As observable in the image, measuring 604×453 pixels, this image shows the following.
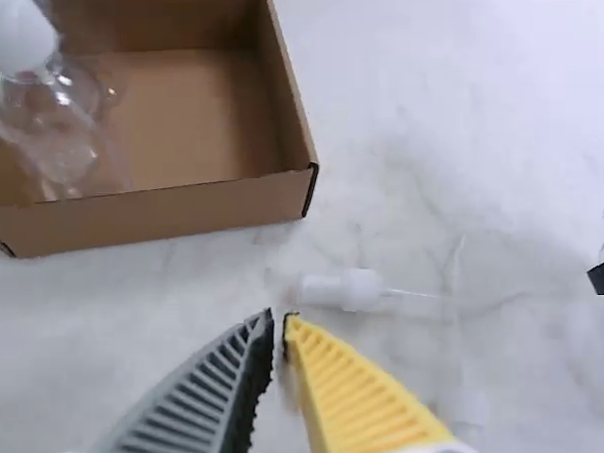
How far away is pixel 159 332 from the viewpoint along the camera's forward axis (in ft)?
0.755

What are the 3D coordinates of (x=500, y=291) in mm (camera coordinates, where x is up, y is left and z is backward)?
(-37, -114, -260)

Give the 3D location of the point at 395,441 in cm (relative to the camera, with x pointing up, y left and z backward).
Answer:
(-3.9, -1.7, -8.2)

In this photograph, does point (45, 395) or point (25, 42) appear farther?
point (45, 395)

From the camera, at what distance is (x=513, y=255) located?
272 millimetres

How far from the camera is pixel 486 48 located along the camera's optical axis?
1.195 feet

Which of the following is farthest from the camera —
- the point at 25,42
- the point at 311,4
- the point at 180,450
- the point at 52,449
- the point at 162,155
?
the point at 311,4

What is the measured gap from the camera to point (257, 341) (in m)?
0.115

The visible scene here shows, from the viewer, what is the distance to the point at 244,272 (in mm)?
251

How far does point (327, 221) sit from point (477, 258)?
92 millimetres

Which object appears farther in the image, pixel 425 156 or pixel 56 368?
pixel 425 156

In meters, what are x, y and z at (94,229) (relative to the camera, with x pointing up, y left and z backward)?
(-0.001, 0.106, -0.234)

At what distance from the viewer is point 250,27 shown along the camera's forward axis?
32.3cm

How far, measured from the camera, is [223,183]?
22.1 cm

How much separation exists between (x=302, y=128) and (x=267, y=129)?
0.063 meters

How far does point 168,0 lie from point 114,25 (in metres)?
0.039

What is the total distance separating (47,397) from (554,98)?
37.8 centimetres

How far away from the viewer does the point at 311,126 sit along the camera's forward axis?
0.306 m

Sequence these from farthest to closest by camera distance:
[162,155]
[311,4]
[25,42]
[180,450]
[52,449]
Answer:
[311,4], [162,155], [52,449], [25,42], [180,450]

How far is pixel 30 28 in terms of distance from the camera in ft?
0.491

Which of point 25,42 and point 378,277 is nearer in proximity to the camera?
point 25,42

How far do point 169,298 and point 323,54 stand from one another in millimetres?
215

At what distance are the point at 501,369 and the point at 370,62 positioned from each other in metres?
0.232
